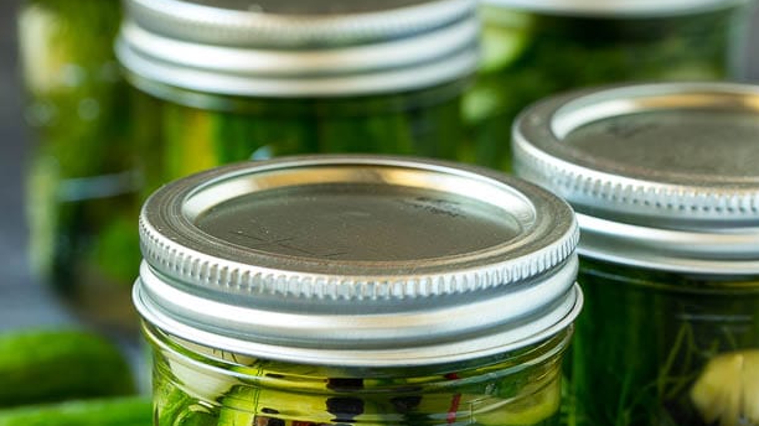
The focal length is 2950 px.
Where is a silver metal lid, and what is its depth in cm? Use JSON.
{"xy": [355, 261], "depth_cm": 59.4}
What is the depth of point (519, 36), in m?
0.805
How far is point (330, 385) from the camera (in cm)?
58.8
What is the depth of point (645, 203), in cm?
64.1
